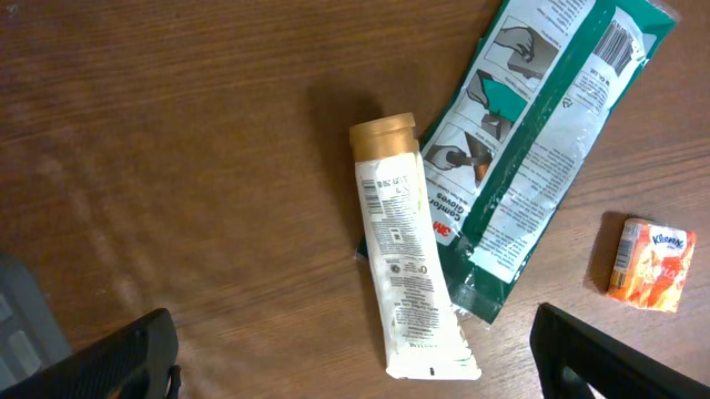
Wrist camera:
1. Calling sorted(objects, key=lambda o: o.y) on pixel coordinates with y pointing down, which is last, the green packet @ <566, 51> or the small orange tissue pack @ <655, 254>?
The small orange tissue pack
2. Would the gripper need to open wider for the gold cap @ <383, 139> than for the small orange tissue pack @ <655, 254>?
No
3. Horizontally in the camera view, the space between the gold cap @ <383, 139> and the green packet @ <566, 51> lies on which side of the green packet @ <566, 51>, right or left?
Left
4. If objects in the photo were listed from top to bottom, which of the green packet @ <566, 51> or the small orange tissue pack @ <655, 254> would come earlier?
The green packet
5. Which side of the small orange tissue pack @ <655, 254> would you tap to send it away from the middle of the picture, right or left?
Left
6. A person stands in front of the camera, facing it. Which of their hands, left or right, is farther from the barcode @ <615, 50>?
Right
